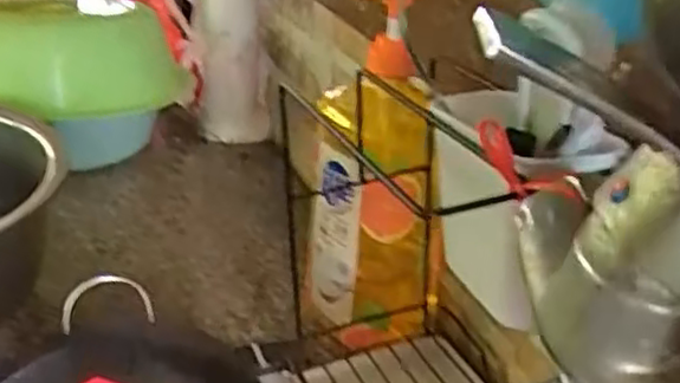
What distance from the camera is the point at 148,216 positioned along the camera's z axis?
849 millimetres

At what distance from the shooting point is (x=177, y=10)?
119.4cm

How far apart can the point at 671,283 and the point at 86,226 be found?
691mm

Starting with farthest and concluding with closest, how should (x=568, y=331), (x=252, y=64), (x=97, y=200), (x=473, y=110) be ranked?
(x=252, y=64)
(x=97, y=200)
(x=473, y=110)
(x=568, y=331)

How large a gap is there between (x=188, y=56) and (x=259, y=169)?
0.238 m

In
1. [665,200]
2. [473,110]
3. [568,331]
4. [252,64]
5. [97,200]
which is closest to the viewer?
[665,200]

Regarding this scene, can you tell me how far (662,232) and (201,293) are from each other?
59.7cm

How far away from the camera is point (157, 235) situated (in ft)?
2.739

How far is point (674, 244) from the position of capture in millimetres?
246

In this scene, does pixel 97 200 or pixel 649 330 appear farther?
pixel 97 200

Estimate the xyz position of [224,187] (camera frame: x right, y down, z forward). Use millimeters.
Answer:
(-146, -5, 995)

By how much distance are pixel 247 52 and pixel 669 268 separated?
90.5 cm

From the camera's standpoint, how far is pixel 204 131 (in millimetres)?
1121

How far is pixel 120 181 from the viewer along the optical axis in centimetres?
94.7

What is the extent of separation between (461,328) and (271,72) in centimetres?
58.0

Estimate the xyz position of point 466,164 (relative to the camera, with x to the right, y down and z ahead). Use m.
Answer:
(0.087, -0.018, 0.570)

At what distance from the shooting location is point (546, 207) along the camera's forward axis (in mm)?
340

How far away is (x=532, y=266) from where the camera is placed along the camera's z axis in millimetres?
311

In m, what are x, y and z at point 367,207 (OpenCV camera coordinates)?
(0.020, 0.012, 0.624)

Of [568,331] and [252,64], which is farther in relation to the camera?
[252,64]

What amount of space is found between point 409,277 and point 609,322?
1.250ft

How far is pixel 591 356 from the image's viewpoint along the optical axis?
0.270 meters

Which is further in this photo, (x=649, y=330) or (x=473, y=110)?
(x=473, y=110)
